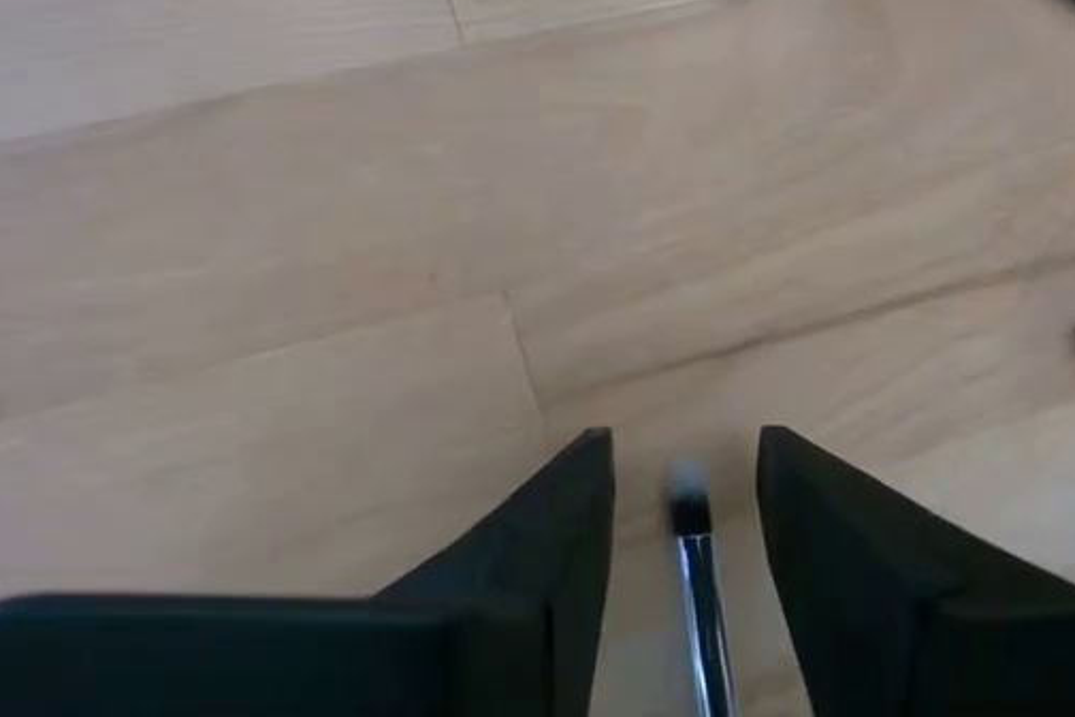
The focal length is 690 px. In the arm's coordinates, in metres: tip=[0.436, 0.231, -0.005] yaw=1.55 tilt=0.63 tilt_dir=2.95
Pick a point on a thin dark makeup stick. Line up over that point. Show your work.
Thin dark makeup stick: at (692, 570)
Spot straight below the gripper: (677, 451)
Gap right in the picture ≈ 0.001 m
Gap up in the picture ≈ -0.018 m
Picture right, in the arm's axes = (cos(yaw), sin(yaw)) = (cos(1.55), sin(1.55)) = (0.021, 1.000)
Picture up, in the arm's axes = (-sin(yaw), cos(yaw)) = (-1.000, 0.021)
Move = gap right × picture right + gap up × picture up = 0.001 × (0.021, 1.000) + (-0.018) × (-1.000, 0.021) = (0.018, 0.001) m
Target = tip + move = (0.436, 0.231) + (0.018, 0.001) = (0.454, 0.232) m
Length of the move = √(0.018² + 0.001²) = 0.018 m
Already lined up (within 0.02 m)? 0.018 < 0.02, so yes
